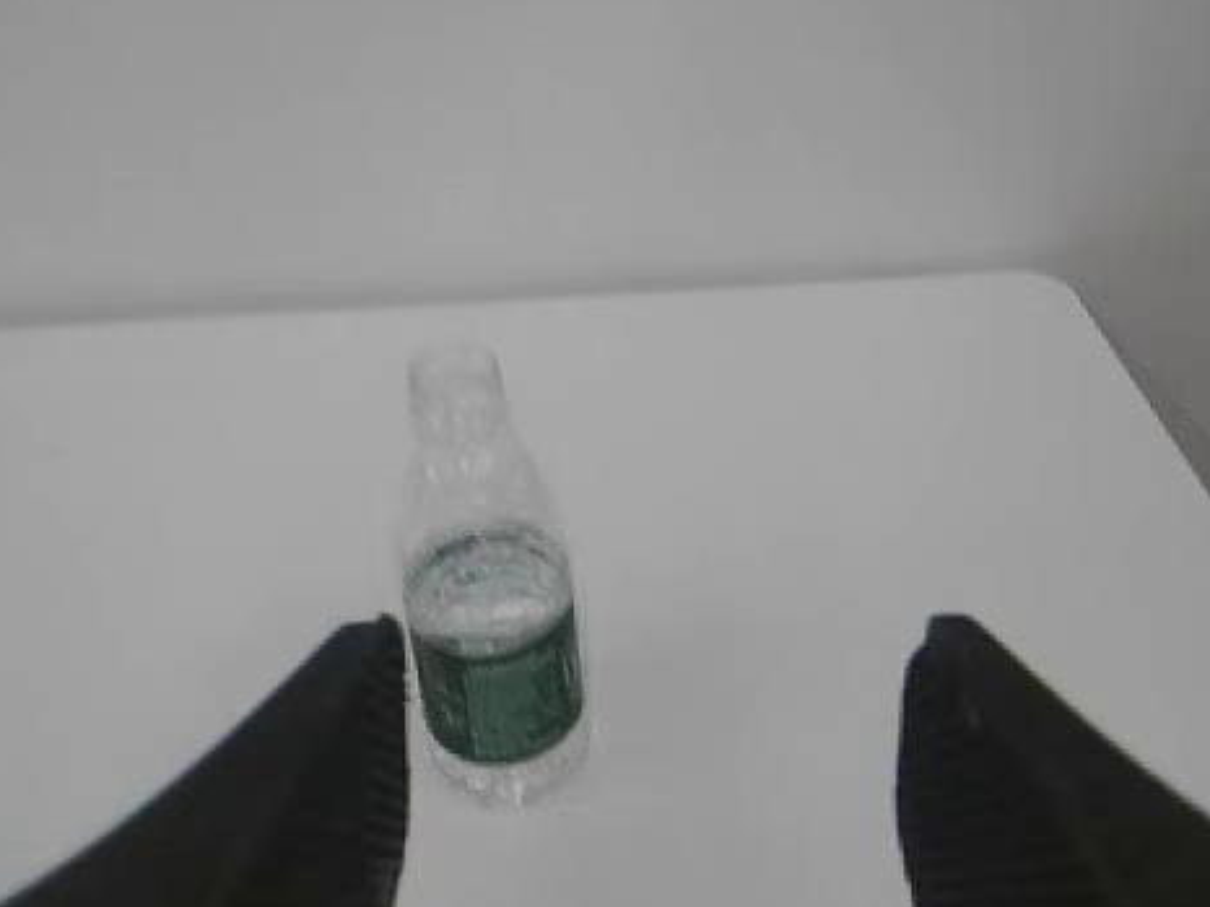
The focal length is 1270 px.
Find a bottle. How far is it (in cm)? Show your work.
Location: (481, 544)
Edge pixels: (404, 584), (567, 565)
Size in pixels = √((567 − 404)² + (584 − 565)²) = 164 px
True size ≈ 5.5 cm
Distance = focal length × true size ÷ size in pixels = 1270 × 5.5 ÷ 164 = 42.6 cm
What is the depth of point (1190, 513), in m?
0.59
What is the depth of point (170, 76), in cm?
68.2
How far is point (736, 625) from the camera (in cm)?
54.0
